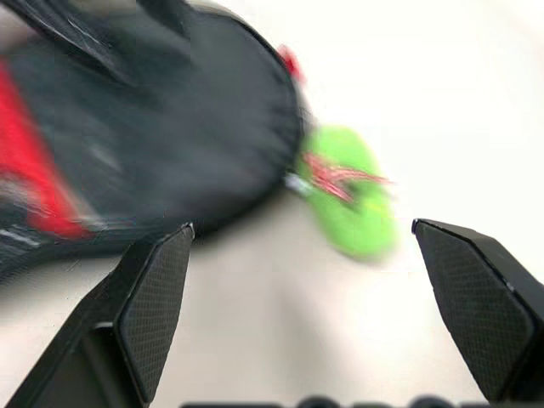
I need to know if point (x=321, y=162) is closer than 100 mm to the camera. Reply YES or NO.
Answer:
NO
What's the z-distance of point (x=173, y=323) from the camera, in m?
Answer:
0.085 m
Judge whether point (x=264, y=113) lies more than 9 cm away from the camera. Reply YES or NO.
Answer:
YES
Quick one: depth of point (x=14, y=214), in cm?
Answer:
15.5 cm
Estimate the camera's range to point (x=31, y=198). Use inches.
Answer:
6.3 in
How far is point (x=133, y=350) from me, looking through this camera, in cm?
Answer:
6.2 cm
